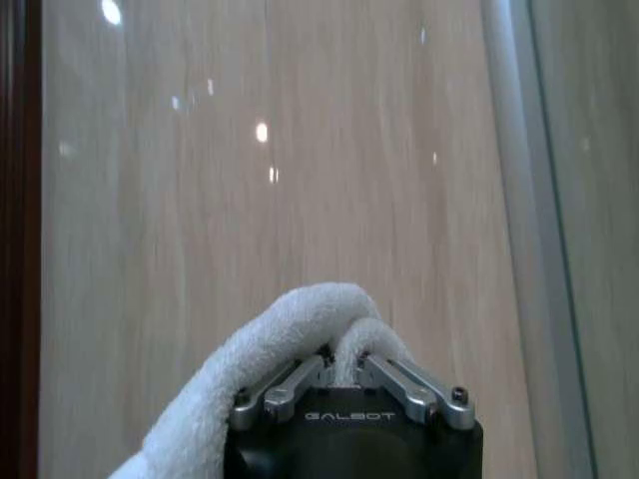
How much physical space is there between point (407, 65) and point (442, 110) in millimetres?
53

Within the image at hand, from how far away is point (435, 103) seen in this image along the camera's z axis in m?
0.35

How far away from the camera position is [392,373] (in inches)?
5.62

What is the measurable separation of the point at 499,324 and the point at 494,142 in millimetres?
144

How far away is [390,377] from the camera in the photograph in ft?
0.45

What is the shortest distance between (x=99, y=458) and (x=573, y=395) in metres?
0.43

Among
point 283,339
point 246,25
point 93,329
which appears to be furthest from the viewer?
point 246,25

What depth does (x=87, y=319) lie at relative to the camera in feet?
1.03

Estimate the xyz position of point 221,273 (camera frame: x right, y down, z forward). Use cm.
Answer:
(-10.0, 2.2, 32.0)

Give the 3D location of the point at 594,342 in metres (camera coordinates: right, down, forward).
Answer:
(0.235, 0.064, 0.277)

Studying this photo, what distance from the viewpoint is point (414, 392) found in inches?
4.98

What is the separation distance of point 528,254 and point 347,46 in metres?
0.24

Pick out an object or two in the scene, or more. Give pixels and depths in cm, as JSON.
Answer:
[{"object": "towel", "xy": [269, 368], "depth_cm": 13.8}]

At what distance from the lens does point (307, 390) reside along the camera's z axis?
0.446 feet

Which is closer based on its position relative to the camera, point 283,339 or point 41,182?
point 283,339

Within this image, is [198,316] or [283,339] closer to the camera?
[283,339]

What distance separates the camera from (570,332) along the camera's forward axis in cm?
28.4

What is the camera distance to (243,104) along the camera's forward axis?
0.34 m
